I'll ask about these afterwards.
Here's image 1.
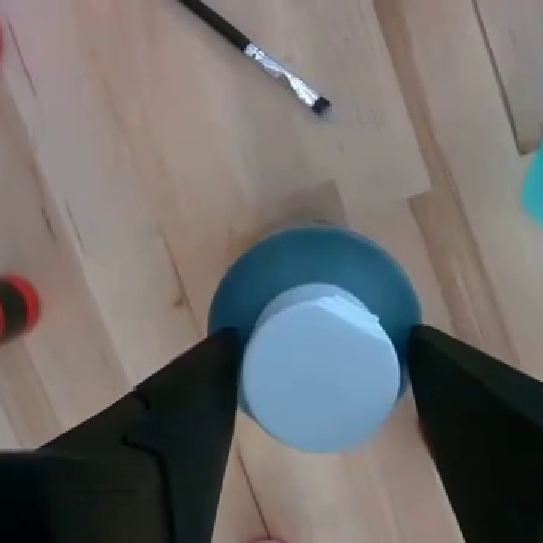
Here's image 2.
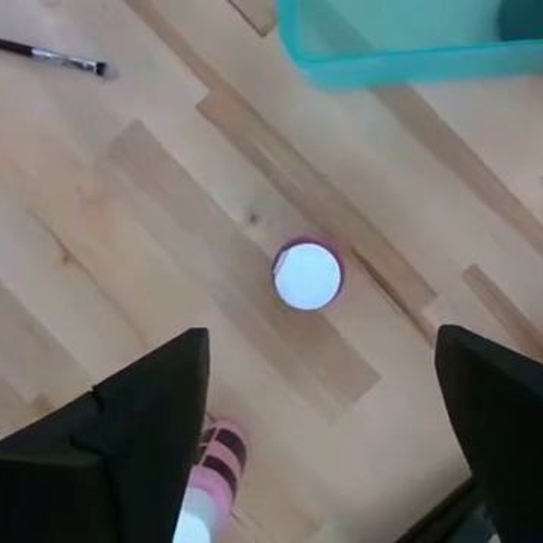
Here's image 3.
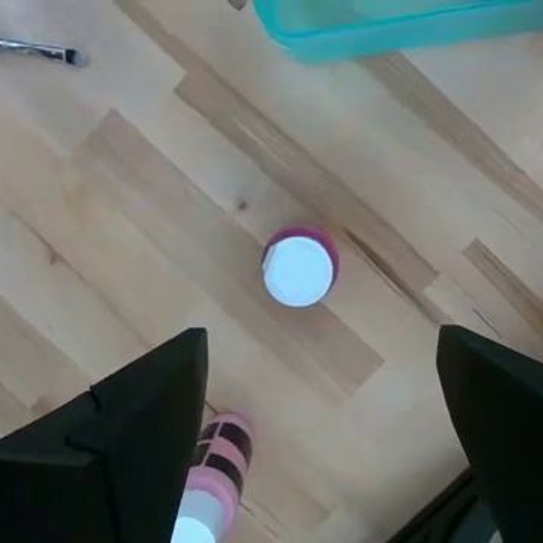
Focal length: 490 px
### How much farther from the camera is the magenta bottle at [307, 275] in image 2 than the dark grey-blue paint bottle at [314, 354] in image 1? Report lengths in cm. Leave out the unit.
11.2

